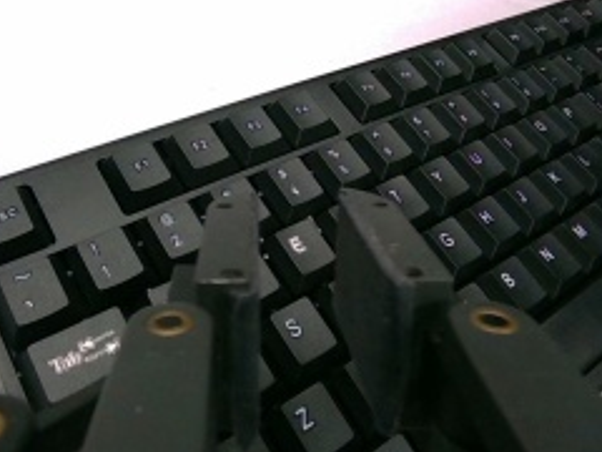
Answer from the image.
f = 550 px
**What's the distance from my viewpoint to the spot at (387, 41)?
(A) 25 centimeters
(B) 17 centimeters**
(A)

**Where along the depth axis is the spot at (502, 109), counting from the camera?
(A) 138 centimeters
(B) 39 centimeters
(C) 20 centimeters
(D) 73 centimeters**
(C)

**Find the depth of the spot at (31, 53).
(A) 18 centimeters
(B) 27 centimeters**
(A)

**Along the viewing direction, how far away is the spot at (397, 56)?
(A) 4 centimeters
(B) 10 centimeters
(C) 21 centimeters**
(C)

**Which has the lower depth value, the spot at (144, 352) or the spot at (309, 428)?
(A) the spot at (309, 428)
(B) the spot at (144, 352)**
(B)

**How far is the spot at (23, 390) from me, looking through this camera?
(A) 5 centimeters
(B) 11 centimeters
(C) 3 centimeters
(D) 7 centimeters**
(B)

